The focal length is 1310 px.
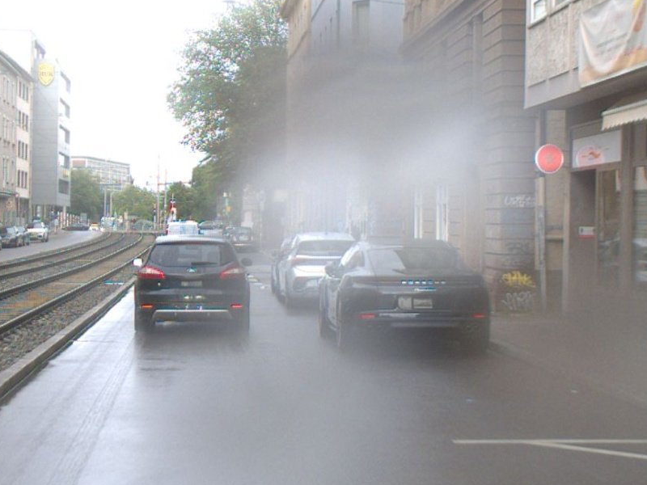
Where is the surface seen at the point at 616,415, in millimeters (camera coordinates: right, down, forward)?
(2464, 1384, 11216)

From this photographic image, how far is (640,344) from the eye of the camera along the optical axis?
1667 centimetres

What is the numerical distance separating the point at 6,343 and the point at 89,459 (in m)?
9.23

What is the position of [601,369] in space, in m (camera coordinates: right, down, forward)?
(2.85, 1.25, 13.69)

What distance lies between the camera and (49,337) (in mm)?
17574

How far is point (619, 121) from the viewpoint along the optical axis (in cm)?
1927

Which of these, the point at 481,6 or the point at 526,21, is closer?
the point at 526,21

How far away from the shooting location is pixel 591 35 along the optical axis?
19.8 m

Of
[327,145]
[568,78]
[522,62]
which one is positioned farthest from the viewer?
[327,145]

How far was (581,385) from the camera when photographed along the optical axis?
521 inches

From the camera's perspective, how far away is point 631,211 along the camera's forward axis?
19936mm

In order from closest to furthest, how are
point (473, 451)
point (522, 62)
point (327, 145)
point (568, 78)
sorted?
point (473, 451), point (568, 78), point (522, 62), point (327, 145)

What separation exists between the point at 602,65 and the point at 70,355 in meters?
8.65

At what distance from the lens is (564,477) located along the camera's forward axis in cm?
836

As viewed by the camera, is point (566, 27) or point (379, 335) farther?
point (566, 27)

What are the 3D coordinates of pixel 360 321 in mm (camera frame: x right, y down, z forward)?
(452, 941, 16456)

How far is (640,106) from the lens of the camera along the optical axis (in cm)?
1839

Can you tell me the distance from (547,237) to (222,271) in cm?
923

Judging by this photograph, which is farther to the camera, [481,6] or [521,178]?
[481,6]

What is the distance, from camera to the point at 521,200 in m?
26.3

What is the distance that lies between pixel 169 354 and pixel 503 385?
466 cm

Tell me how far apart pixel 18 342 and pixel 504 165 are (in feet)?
39.0

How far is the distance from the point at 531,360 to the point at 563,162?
8.14 m
